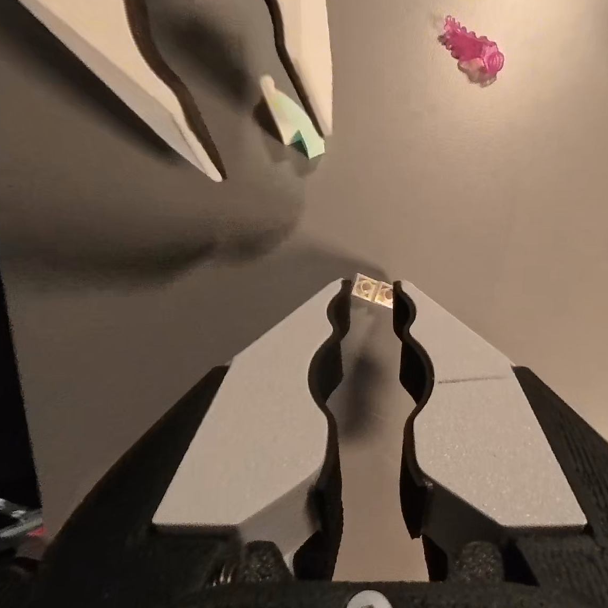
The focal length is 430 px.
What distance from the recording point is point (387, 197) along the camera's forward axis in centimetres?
15.9

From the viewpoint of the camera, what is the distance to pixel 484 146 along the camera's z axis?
0.157 metres

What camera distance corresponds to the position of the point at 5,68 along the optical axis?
0.595 ft

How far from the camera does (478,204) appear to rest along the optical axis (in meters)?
0.155

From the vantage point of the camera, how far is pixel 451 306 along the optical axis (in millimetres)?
152

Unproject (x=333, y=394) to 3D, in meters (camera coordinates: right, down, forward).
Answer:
(0.013, 0.034, 0.153)

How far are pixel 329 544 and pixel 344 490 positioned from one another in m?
0.019

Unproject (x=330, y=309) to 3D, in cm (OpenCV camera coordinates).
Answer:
(0.9, 0.2, 11.7)

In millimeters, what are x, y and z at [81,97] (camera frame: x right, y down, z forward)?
(-78, -75, 177)

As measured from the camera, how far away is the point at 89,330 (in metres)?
0.166

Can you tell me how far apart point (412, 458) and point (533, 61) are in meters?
0.166

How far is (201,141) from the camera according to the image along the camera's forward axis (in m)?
0.135

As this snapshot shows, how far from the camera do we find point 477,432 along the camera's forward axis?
74 mm

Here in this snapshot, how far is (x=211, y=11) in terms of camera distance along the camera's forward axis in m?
0.176
